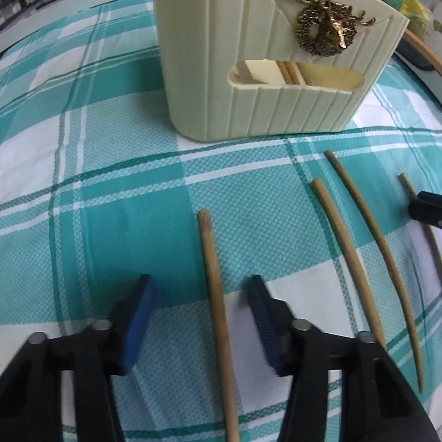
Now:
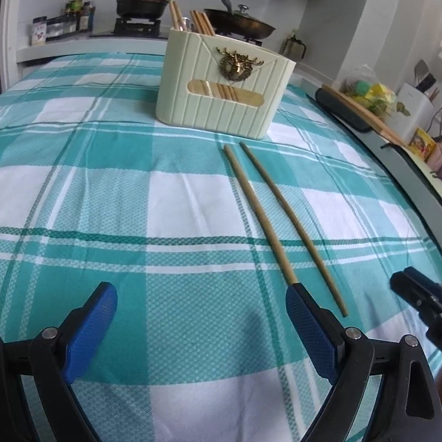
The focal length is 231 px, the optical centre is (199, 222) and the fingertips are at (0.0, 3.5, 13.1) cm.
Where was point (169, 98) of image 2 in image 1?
[197, 102]
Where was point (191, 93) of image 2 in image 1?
[238, 86]
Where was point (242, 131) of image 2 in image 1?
[323, 126]
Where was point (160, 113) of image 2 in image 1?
[182, 125]
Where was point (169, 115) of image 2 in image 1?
[203, 130]
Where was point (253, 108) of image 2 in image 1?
[345, 94]
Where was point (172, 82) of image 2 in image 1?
[195, 70]
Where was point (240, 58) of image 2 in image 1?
[338, 11]
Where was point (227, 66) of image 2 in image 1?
[312, 29]
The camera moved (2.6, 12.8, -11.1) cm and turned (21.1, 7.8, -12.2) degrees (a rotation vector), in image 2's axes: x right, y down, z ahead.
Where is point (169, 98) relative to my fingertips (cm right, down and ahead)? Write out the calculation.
In image 1: (197, 102)
Lens distortion: too large to triangulate
Depth by eye ≈ 25.0 cm
Right of the camera ≈ -3.6 cm
Down from the camera ≈ -15.1 cm
Offset = (right, down, depth) − fingertips = (-3.6, -15.1, 25.0) − (0.0, 3.5, 13.1) = (-3.6, -18.6, 11.9) cm
If I closed now, would that point be between the fingertips? no
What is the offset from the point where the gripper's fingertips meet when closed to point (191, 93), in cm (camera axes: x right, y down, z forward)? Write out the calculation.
In image 1: (238, 86)
Lens distortion: too large to triangulate
Depth by eye ≈ 24.4 cm
Right of the camera ≈ -1.0 cm
Down from the camera ≈ -15.4 cm
Offset = (right, down, depth) − fingertips = (-1.0, -15.4, 24.4) − (0.0, 3.5, 13.1) = (-1.0, -18.9, 11.3) cm
If I closed now, would that point be between the fingertips? no
